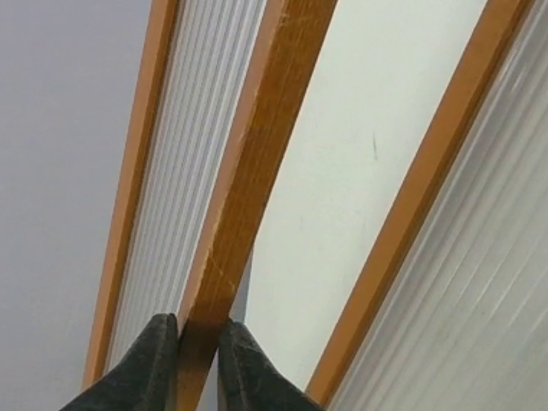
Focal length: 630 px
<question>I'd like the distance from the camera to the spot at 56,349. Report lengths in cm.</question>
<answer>56</answer>
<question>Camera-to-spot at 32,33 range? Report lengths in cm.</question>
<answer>55</answer>
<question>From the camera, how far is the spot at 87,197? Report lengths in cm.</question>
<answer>57</answer>
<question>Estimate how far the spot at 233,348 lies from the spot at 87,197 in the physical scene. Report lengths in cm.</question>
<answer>49</answer>
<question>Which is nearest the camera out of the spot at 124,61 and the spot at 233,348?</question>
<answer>spot at 233,348</answer>
